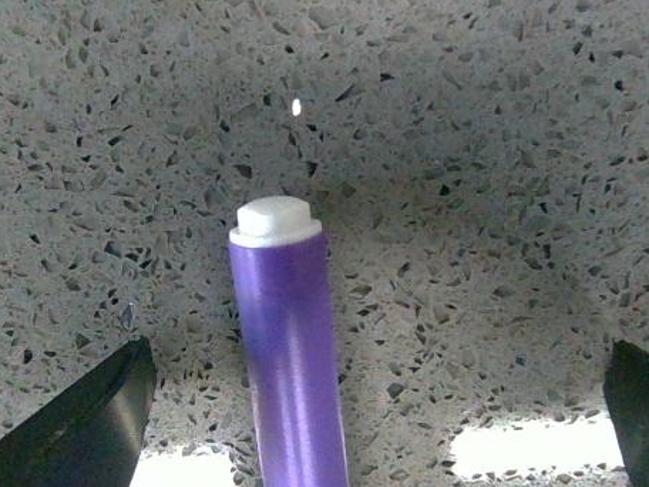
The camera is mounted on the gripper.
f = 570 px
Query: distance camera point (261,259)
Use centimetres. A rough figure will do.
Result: 9 centimetres
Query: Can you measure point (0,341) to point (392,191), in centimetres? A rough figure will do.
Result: 7 centimetres
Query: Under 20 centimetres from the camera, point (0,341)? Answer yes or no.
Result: Yes
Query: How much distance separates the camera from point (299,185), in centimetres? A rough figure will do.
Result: 10 centimetres
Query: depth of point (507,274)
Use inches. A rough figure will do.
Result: 4 inches
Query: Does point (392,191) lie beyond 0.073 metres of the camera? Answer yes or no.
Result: Yes
